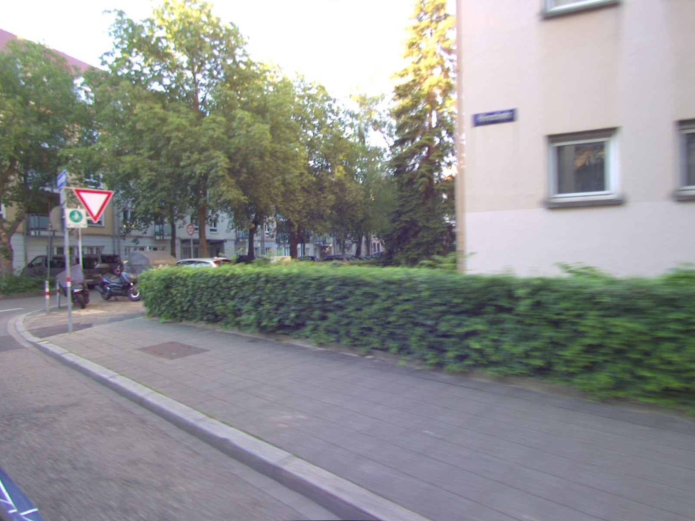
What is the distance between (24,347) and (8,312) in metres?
7.42

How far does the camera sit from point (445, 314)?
16.6 ft

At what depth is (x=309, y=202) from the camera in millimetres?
24845

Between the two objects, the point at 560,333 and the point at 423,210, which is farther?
the point at 423,210

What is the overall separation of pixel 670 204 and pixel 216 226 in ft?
144

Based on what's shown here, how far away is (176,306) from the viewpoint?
9.56 m

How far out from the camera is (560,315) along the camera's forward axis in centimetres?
430

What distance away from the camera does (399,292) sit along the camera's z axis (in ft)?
17.8

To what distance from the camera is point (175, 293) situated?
9388 mm

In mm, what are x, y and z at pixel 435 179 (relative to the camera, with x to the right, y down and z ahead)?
(5279, -4714, 26167)

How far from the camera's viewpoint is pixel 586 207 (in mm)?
6385

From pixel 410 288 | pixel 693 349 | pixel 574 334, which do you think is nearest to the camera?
pixel 693 349

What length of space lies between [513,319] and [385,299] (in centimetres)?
154

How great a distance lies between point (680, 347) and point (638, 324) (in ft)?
1.07

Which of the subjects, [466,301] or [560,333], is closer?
[560,333]

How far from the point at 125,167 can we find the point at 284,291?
12.1m

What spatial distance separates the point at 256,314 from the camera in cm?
758

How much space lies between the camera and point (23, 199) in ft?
72.6

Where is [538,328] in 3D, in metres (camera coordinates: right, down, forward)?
(1.91, 0.66, 4.39)

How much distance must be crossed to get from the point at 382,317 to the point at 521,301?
1.69 m

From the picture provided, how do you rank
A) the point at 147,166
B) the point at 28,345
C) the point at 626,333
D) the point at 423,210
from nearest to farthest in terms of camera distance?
the point at 626,333, the point at 28,345, the point at 147,166, the point at 423,210

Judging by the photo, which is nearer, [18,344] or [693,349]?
[693,349]

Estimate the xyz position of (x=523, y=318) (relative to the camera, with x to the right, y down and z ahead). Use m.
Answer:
(1.84, 0.59, 4.59)
